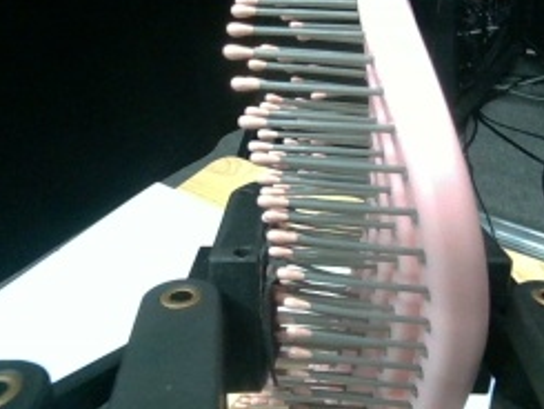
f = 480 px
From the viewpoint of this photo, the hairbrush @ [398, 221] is 7.0 centimeters away.
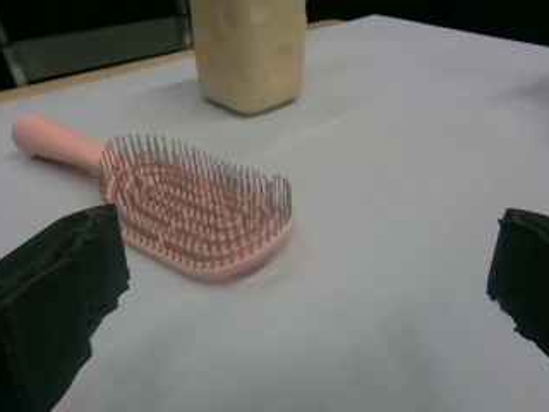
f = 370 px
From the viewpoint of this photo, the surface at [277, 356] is 15.6 centimeters away.
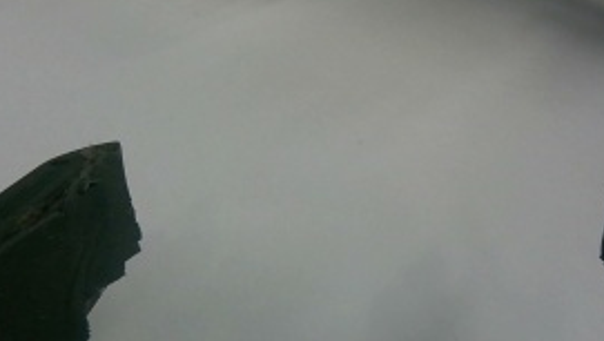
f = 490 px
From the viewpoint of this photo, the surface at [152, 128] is 20.5 centimeters away.
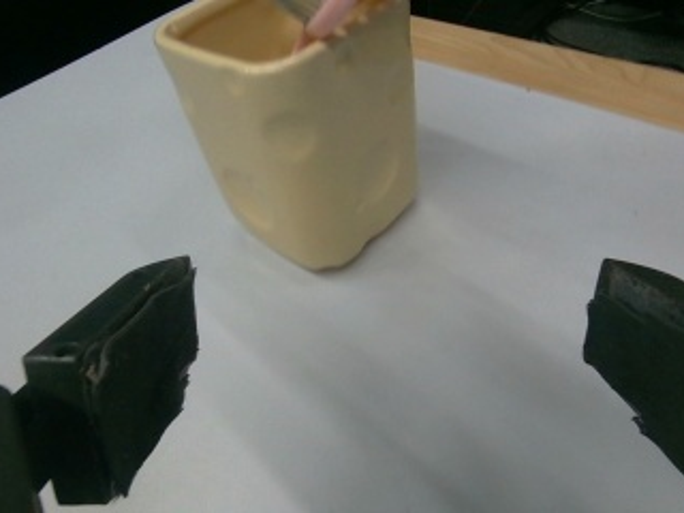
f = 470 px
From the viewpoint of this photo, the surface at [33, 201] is 31.1 centimeters away.
